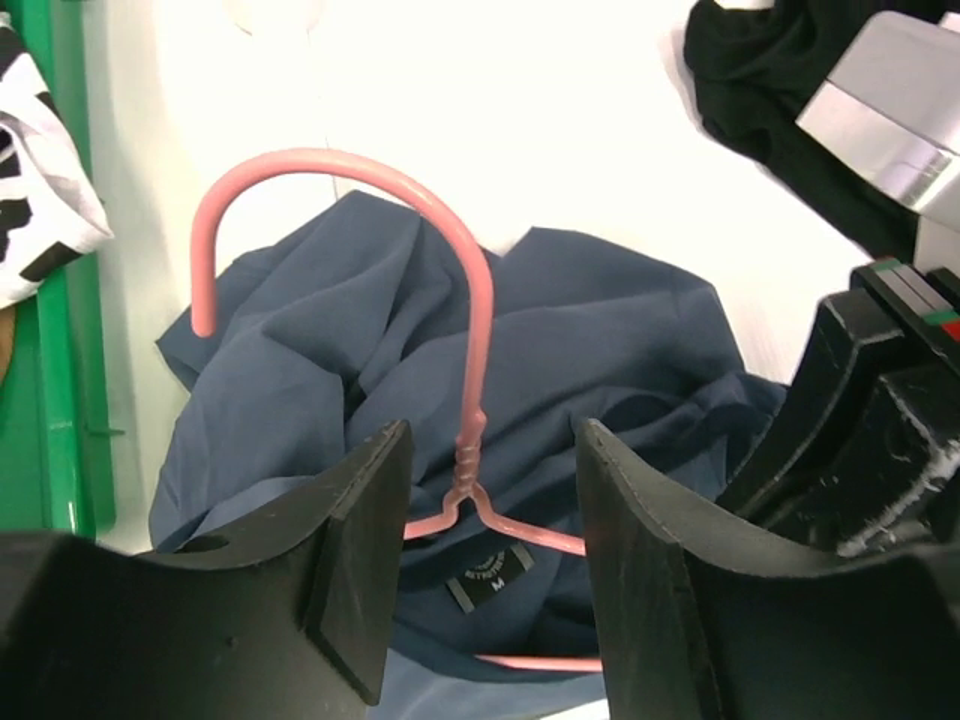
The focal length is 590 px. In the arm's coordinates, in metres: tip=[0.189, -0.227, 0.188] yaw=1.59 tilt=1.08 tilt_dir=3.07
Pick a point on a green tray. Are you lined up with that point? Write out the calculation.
Green tray: pixel (54, 426)
Where the gripper would land, going straight down: (449, 458)
Gap right in the image ≈ -0.167 m
Gap up in the image ≈ 0.011 m
Image right, in the arm's axes = (cos(yaw), sin(yaw)) = (cos(1.59), sin(1.59)) = (-0.019, 1.000)
Image up, in the arm's axes = (-sin(yaw), cos(yaw)) = (-1.000, -0.019)
Move = gap right * image right + gap up * image up = -0.167 * (-0.019, 1.000) + 0.011 * (-1.000, -0.019) = (-0.008, -0.167) m
New position = tip + move = (0.189, -0.227) + (-0.008, -0.167) = (0.181, -0.394) m
Distance to move = sqrt((-0.008)^2 + (-0.167)^2) = 0.167 m
Lined up (within 0.02 m)? 0.167 >= 0.02, so no
